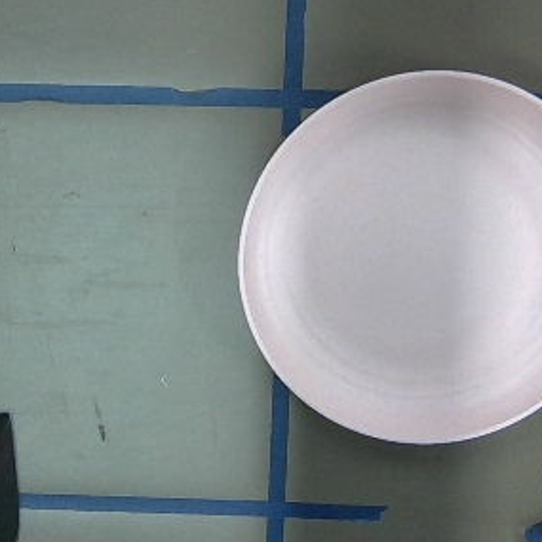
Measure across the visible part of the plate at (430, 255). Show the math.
Physical span ≈ 20.1 cm
Edge pixels: (432, 71), (432, 444)
Span in the image = 444 − 71 = 373 px
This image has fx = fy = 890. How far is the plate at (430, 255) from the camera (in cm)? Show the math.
Depth = focal length × physical span / span in the image = 890 × 20.1 / 373 = 48.0 cm
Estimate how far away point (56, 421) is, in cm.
51.4
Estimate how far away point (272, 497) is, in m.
0.518
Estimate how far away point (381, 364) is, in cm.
49.4
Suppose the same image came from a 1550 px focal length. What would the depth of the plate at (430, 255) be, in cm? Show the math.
Depth = focal length × physical span / span in the image = 1550 × 20.1 / 373 = 83.5 cm
